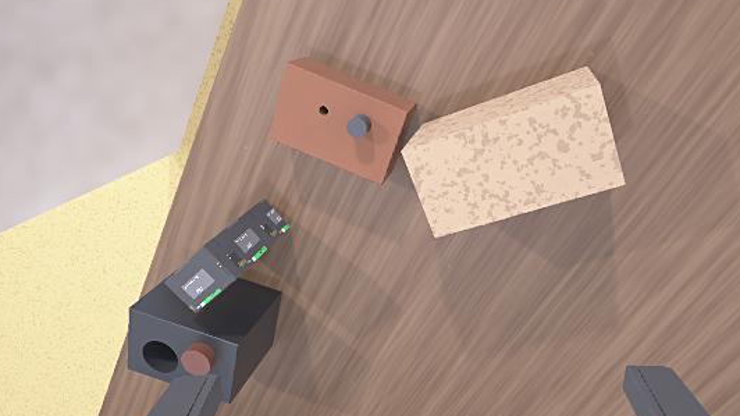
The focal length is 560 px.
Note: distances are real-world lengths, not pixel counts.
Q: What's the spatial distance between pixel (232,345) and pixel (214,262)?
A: 7.4 cm.
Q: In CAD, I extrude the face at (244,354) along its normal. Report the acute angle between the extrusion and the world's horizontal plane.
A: 0 deg.
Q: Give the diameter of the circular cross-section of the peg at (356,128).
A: 1.3 cm.
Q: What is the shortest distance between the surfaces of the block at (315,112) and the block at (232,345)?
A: 13.6 cm.
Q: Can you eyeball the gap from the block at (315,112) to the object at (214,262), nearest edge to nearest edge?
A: 6.1 cm.
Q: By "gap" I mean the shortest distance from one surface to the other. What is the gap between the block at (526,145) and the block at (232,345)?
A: 16.7 cm.
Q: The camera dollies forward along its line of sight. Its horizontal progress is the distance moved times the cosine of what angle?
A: 64 deg.
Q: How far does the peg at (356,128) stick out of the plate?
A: 1.1 cm.
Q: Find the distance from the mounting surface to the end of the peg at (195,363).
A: 1.0 cm.
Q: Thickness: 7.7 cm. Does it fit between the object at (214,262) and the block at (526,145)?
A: Yes.
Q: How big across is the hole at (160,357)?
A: 2.9 cm.
